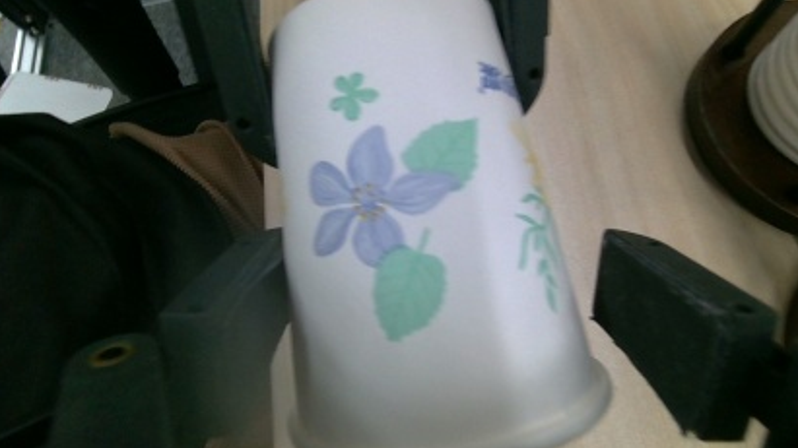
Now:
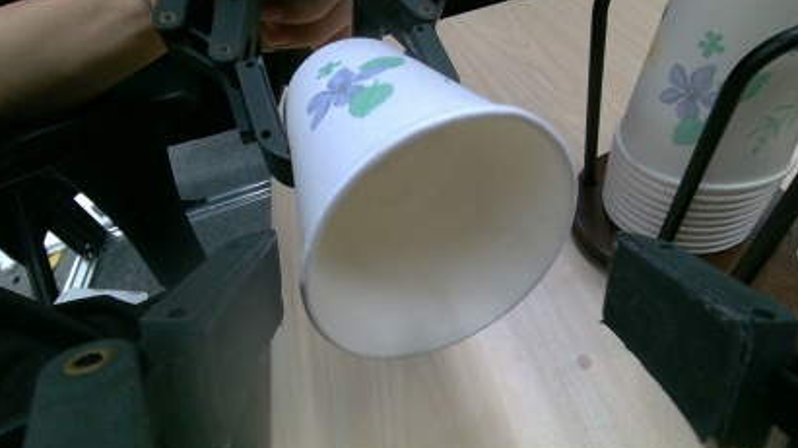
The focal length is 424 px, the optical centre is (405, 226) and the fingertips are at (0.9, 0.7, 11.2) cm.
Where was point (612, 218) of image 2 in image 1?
[756, 115]
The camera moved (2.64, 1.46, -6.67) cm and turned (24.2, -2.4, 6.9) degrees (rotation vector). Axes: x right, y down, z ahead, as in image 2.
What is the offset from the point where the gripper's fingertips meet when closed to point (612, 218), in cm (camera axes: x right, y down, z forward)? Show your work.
Same point in image 1: (756, 115)
Lens distortion: small
Without the rotation = (756, 115) rotated by (-24.2, 2.4, -6.9) degrees = (767, 254)
Parallax in x = 767 - 612 = 155 px
Pixels from centre = 767 - 405 = 362 px
Depth = (focal length * move right - pixels from centre * move ahead) / parallax = (424 * 2.64 - 362 * (-6.67)) / 155 = (1119.36 - (-2414.54)) / 155 = 3533.9 / 155 = 22.8 cm
Right of the camera = (x - centre x) * depth / focal length = (612 - 405) * 22.8 / 424 = 11.1 cm
Down from the camera = (y - centre y) * depth / focal length = (218 - 226) * 22.8 / 424 = -0.4 cm
From the fingertips = (right, down, depth) - fingertips = (11.1, -0.4, 22.8) - (0.9, 0.7, 11.2) = (10.2, -1.1, 11.6) cm
Would closing now pinch that exact spot? no
